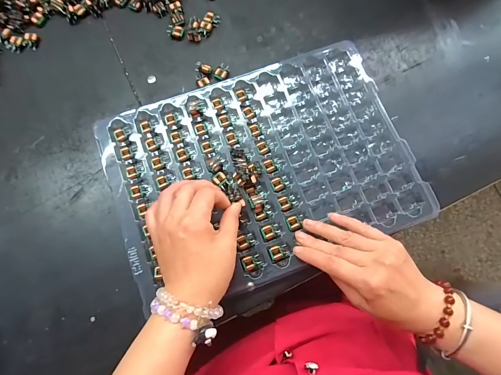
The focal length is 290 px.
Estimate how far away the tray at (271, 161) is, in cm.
33.2
